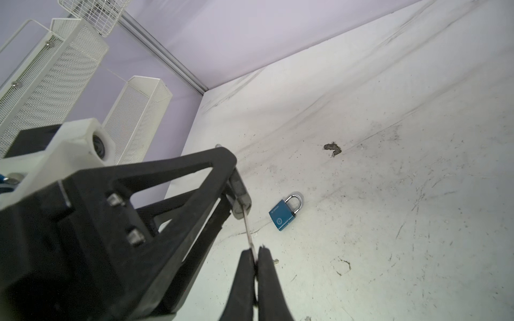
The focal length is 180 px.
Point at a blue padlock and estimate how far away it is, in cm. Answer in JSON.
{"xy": [282, 215], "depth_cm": 30.8}
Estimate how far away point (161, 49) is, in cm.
63.2
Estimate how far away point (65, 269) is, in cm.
6.2
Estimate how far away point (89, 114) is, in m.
0.487
